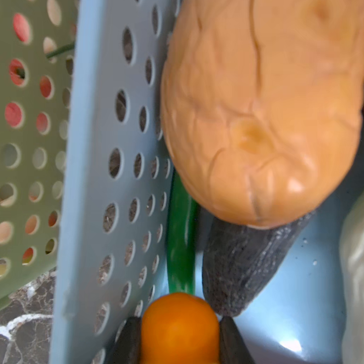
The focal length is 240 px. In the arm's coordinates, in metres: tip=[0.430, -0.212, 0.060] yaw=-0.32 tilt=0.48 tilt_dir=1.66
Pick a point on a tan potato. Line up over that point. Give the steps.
Tan potato: pixel (256, 112)
Spot straight below the gripper: (176, 334)
Offset right in the image ≈ 0.025 m
Offset up in the image ≈ 0.070 m
Image right, in the arm's axes = (cos(yaw), sin(yaw)) = (cos(-0.32), sin(-0.32)) = (0.949, -0.315)
Image up, in the arm's axes = (-sin(yaw), cos(yaw)) = (0.315, 0.949)
Move = offset right × image right + offset up × image up = 0.025 × (0.949, -0.315) + 0.070 × (0.315, 0.949) = (0.046, 0.059) m
Goal = tip + move = (0.430, -0.212) + (0.046, 0.059) = (0.476, -0.153) m
Distance to move = √(0.046² + 0.059²) = 0.075 m
Lined up before the move (within 0.02 m)? 0.075 ≥ 0.02, so no
